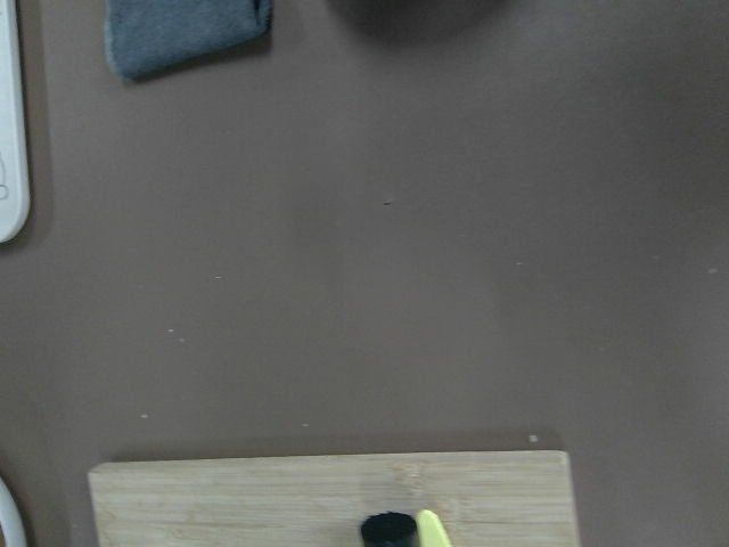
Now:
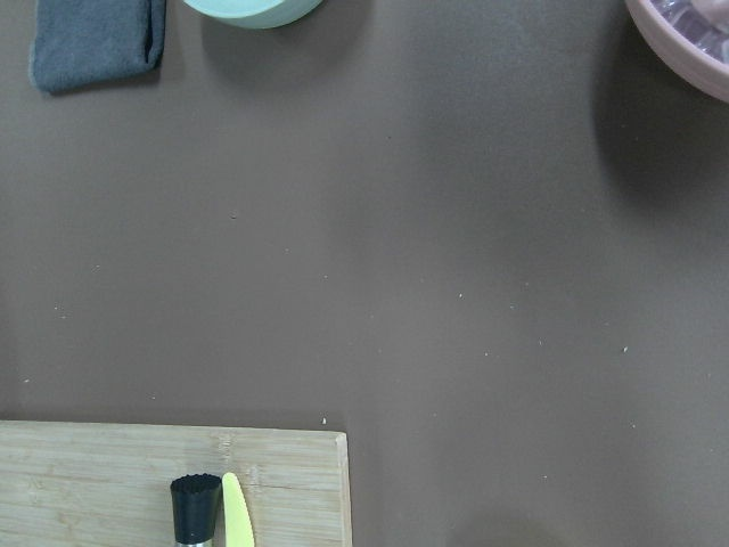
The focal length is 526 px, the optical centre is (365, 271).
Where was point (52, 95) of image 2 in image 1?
[135, 80]
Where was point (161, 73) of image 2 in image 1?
[272, 37]
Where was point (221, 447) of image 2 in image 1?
[408, 479]
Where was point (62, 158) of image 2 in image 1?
[157, 155]
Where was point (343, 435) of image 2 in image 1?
[564, 455]
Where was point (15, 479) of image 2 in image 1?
[148, 529]
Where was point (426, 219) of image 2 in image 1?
[651, 181]
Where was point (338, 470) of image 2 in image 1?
[569, 498]
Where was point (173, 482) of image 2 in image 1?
[362, 528]
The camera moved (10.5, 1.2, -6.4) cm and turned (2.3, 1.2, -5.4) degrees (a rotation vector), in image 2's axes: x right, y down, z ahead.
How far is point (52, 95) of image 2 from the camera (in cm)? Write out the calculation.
In image 1: (135, 80)
Lens distortion: small
Without the rotation = (135, 80) rotated by (-2.3, -1.2, 5.4) degrees = (143, 81)
Disparity in x = 143 - 52 = 91 px
Pixels from centre = 143 - 365 = -222 px
Depth = (focal length × move right - pixels from centre × move ahead) / disparity = (526 × 10.5 - (-222) × (-6.4)) / 91 = (5523 - 1420.8) / 91 = 4102.2 / 91 = 45.1 cm
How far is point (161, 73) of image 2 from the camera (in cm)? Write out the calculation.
In image 1: (272, 37)
Lens distortion: small
Without the rotation = (272, 37) rotated by (-2.3, -1.2, 5.4) degrees = (283, 53)
Disparity in x = 283 - 161 = 122 px
Pixels from centre = 283 - 365 = -82 px
Depth = (focal length × move right - pixels from centre × move ahead) / disparity = (526 × 10.5 - (-82) × (-6.4)) / 122 = (5523 - 524.8) / 122 = 4998.2 / 122 = 41.0 cm
